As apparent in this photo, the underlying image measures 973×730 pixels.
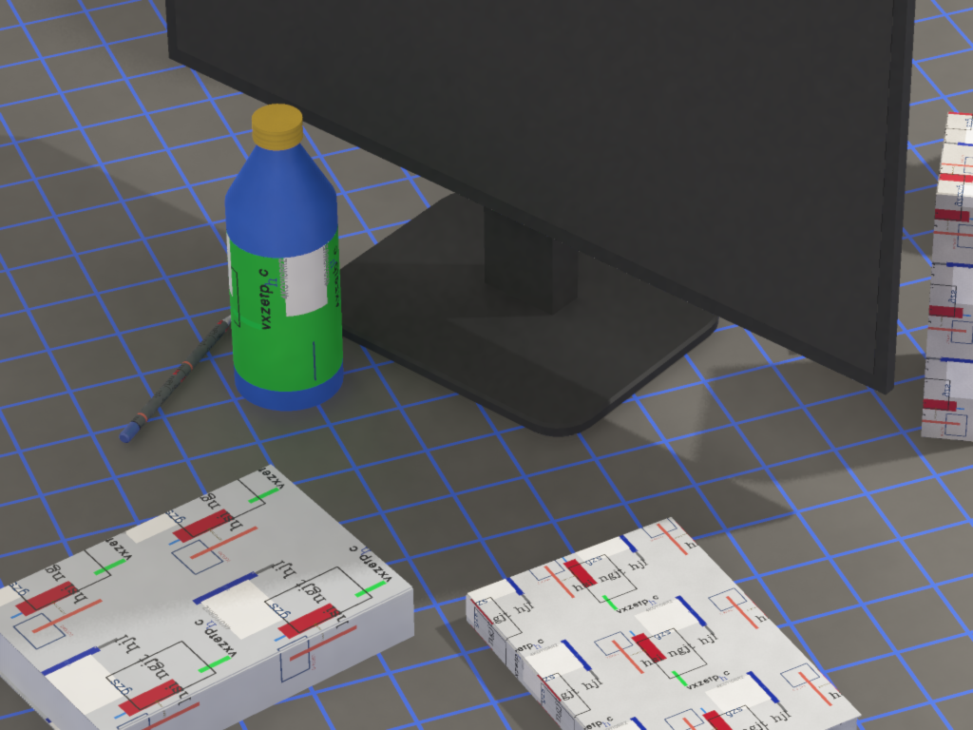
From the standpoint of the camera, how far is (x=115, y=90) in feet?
9.838

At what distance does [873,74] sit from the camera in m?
2.475

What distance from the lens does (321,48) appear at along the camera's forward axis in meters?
2.780

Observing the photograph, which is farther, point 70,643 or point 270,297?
point 270,297

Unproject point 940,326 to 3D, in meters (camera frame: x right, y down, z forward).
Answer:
(0.268, -0.023, 2.637)

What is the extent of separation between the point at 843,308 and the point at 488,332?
27.2cm

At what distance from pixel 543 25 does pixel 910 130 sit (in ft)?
1.326

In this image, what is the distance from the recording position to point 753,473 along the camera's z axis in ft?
8.734

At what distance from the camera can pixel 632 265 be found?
8.816 ft

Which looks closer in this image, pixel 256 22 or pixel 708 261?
pixel 708 261

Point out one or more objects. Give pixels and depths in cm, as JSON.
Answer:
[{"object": "monitor", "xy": [600, 179], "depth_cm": 266.7}, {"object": "pen", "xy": [175, 380], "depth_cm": 273.0}]

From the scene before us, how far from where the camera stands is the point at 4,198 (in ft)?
9.512

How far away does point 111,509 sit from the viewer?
2.641 meters

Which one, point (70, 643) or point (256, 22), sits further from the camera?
point (256, 22)

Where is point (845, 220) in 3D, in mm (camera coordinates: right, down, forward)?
(205, -82, 2546)

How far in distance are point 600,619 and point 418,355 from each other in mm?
284

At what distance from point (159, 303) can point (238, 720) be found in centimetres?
40.1

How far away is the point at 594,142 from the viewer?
265.5 cm
